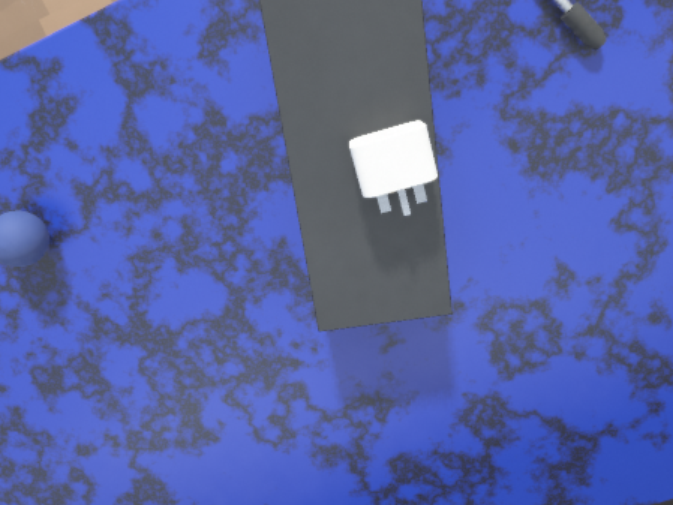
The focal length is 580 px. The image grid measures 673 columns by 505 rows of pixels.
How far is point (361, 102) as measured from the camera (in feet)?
1.12

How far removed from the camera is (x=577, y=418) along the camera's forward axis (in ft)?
1.55

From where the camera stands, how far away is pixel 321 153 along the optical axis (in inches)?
13.83

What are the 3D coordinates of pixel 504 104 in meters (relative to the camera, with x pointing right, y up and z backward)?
(0.112, 0.099, -0.395)

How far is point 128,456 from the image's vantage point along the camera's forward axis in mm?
487

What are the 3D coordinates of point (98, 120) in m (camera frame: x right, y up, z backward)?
(-0.165, 0.091, -0.399)

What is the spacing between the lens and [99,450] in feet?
1.59

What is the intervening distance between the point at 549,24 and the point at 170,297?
0.33 m

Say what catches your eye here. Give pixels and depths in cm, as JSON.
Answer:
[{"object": "ball", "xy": [17, 239], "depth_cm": 38.8}, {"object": "plug", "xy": [394, 164], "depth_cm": 32.0}, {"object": "box", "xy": [332, 102], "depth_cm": 34.2}]

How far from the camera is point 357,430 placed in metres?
0.48

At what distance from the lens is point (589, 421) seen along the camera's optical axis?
47.3cm

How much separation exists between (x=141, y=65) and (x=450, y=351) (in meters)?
0.30

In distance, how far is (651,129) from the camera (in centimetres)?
40.1

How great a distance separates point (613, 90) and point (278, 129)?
0.736 ft
